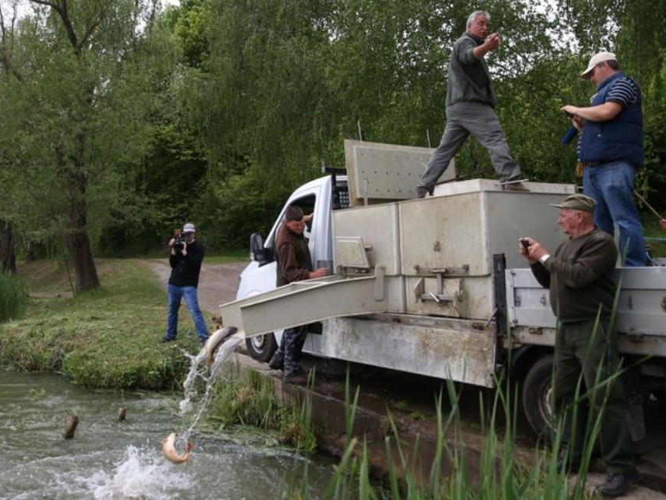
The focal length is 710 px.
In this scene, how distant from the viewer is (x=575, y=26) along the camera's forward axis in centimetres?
1098

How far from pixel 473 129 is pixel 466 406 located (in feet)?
8.31

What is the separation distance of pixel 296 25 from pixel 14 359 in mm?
8842

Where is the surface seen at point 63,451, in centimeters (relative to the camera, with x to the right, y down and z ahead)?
(-250, 187, 657)

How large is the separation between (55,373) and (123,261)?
2124 centimetres

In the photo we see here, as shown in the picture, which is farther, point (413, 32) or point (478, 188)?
point (413, 32)

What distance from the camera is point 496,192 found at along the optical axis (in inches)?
219

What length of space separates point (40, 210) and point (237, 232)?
1695cm

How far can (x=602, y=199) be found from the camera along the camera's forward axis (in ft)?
17.9

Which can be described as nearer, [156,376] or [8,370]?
[156,376]

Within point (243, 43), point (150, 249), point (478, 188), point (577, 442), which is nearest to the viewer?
point (577, 442)

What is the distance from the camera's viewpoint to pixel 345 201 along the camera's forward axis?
25.8 feet

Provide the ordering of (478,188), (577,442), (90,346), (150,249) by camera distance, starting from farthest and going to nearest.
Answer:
(150,249) → (90,346) → (478,188) → (577,442)

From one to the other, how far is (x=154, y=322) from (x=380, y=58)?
5.83m

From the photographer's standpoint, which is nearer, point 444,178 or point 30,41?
point 444,178

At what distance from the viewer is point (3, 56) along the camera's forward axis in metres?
20.3

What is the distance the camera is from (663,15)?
959 cm

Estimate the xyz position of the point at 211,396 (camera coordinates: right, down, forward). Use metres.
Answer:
(-1.32, 1.59, 7.72)

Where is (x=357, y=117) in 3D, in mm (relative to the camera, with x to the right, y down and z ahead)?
(438, -2389, 12897)

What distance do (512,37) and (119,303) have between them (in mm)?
10498

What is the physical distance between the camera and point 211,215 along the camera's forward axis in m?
36.0

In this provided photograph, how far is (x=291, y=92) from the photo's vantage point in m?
14.6

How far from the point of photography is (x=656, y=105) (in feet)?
36.6
